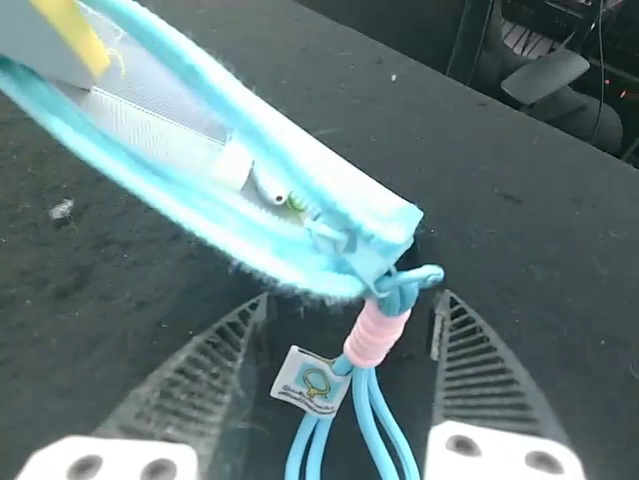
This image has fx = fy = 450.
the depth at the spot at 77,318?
207 mm
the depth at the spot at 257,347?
114 mm
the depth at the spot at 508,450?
76 mm
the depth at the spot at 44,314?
206 mm
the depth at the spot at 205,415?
88 mm
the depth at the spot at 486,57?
620 mm
